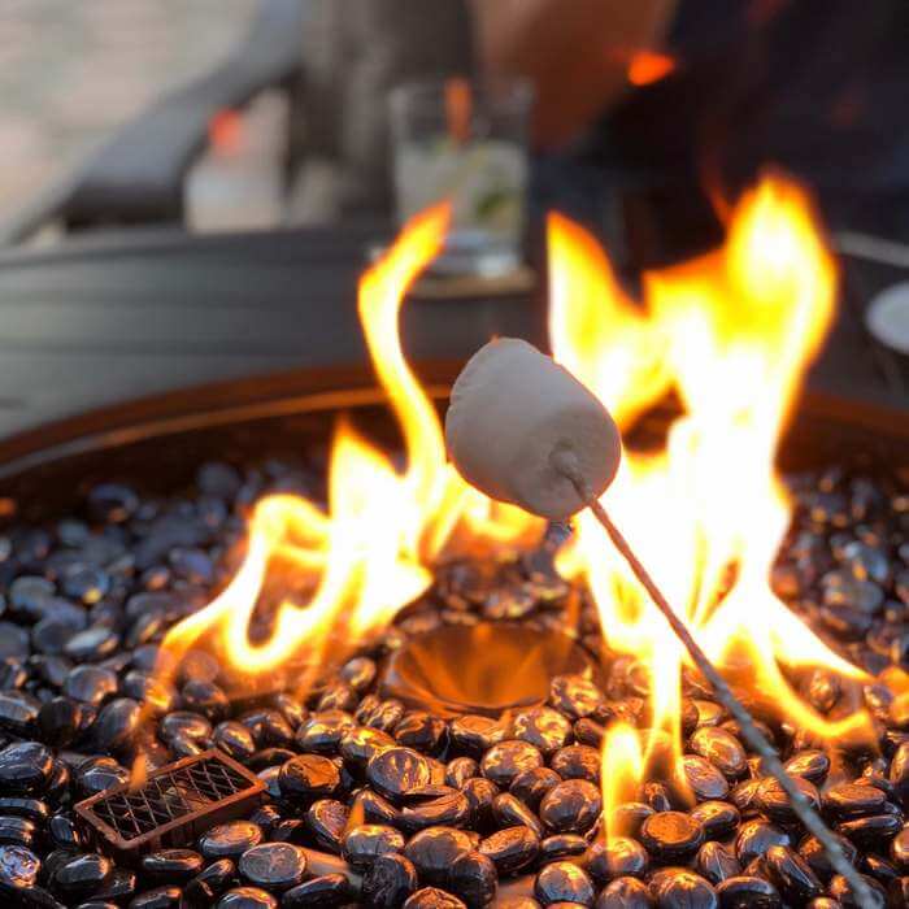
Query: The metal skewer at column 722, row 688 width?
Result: Approximately 0.3 centimeters.
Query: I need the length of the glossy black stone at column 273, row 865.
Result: Estimated 1.8 centimeters.
